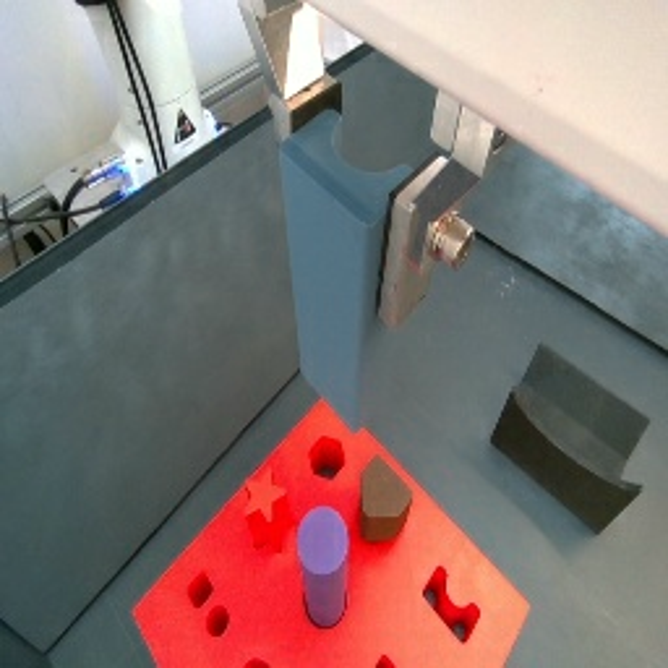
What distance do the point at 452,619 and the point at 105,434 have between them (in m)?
0.340

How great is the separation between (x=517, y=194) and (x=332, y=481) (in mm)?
428

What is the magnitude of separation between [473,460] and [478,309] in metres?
0.175

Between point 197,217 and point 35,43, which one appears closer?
point 197,217

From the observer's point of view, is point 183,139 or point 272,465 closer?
point 272,465

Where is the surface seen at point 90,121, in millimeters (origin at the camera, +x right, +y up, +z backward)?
(-500, 343, -856)

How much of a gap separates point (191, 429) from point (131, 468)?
6.4 centimetres

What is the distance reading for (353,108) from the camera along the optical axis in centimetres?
55.2

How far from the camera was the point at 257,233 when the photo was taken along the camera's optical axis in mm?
476

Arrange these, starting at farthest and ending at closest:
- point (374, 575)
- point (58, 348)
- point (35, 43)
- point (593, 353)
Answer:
point (35, 43) > point (593, 353) > point (58, 348) > point (374, 575)

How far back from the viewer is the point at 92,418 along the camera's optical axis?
0.382 m

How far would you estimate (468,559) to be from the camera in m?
0.347

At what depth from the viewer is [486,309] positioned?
55.4cm

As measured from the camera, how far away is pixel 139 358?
16.00 inches

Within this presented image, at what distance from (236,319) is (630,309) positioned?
1.626 ft

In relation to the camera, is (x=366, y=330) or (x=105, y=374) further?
(x=105, y=374)

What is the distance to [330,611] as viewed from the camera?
29.9cm

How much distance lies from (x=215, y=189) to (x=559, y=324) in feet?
1.489

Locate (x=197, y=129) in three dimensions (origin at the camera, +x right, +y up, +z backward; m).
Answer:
(-0.191, 0.230, -0.600)

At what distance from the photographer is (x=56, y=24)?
75.8 centimetres

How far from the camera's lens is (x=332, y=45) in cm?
92.1

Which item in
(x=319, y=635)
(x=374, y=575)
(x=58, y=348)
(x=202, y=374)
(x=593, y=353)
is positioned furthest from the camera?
(x=593, y=353)

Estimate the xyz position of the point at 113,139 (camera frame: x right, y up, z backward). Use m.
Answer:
(-0.355, 0.247, -0.676)
